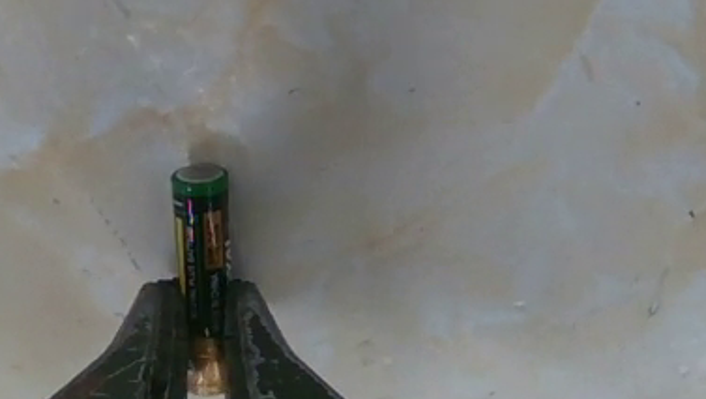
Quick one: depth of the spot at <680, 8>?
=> 0.11 m
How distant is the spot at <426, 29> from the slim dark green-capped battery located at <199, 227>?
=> 0.05 m
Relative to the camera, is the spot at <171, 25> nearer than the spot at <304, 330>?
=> yes
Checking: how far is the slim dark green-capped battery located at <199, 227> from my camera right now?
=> 0.14 m
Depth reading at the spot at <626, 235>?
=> 0.13 m
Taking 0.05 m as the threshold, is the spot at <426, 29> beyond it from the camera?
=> yes
